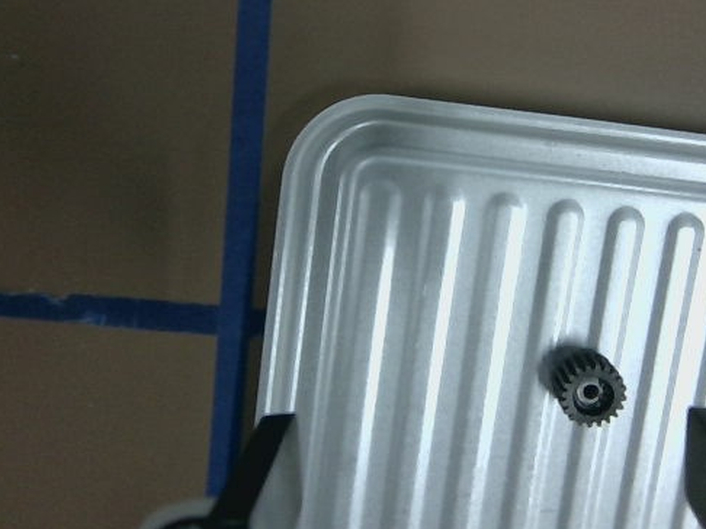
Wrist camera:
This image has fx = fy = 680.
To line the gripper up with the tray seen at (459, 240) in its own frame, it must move 3 cm up.
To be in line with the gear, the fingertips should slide 4 cm to the right.
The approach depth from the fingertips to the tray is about 6 cm.
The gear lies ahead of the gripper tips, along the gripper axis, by 6 cm.
